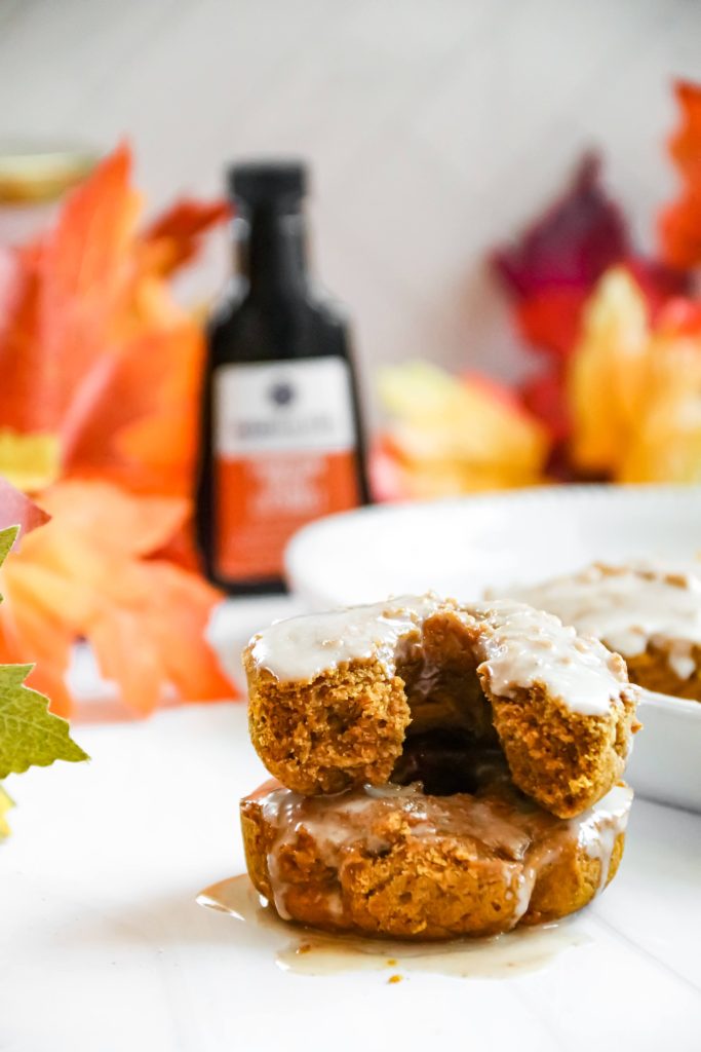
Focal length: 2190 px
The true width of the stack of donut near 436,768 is 8 cm.
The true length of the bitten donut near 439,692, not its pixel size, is 8 cm.
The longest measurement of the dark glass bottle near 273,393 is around 15 cm.
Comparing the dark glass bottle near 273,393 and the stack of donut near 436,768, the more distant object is the dark glass bottle.
